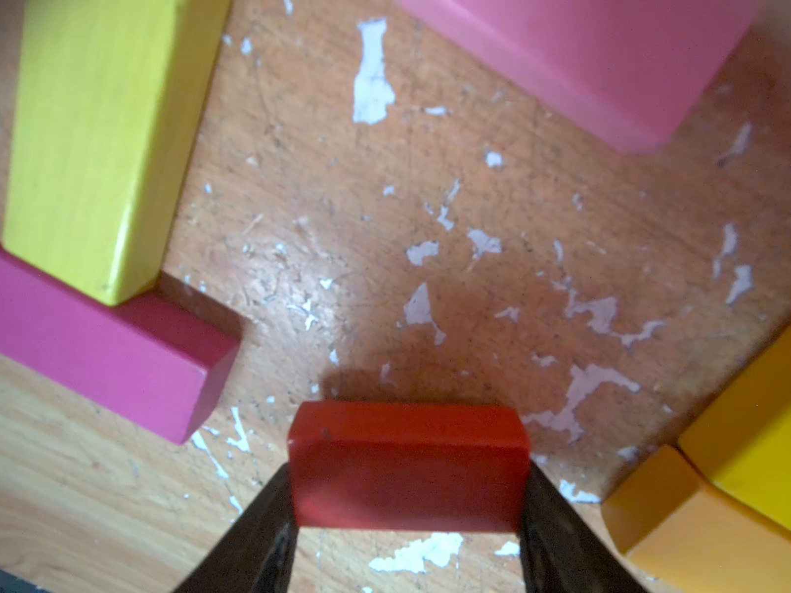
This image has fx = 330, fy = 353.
**The orange block at 704,534 is the target. How far do I shift sideways and vertically to align? Give it in inches. Use a full sentence.**
The gripper is lined up with the orange block at 704,534 once it moves 3.0 inches to the right and 0.1 inches down.

**What is the depth gap between the gripper fingertips and the magenta block at 96,350, along the approach direction only? Give it in inches. Use a full sentence.**
The fingertips would draw even with the magenta block at 96,350 after a forward move of 0.3 inches.

**how far from the dark red block at 407,464 are the gripper tips right now
Give it in inches. Reply in plain English.**
Straight-line range from the fingertips to the dark red block at 407,464: 0.6 inches.

